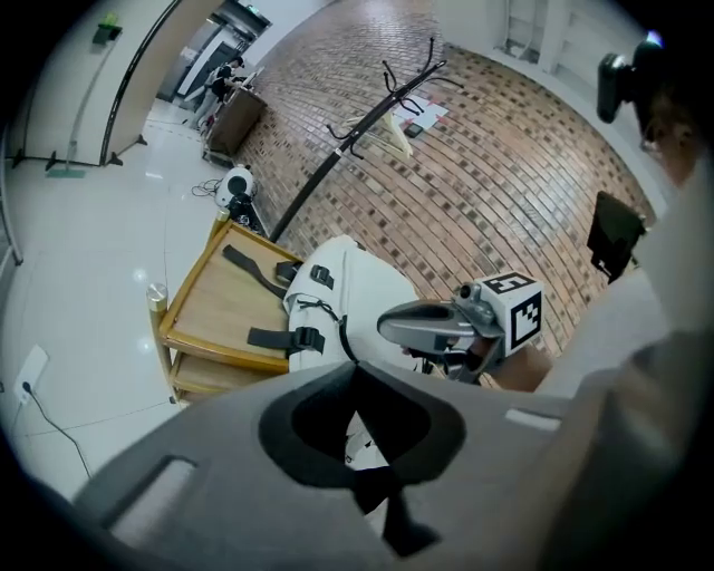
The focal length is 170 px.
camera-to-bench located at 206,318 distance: 0.180 m
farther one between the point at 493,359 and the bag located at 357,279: The bag located at 357,279
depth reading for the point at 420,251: 0.827 m
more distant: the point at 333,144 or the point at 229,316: The point at 333,144
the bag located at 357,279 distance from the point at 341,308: 0.074 m
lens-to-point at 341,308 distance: 0.292 m
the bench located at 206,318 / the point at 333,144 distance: 1.358 m
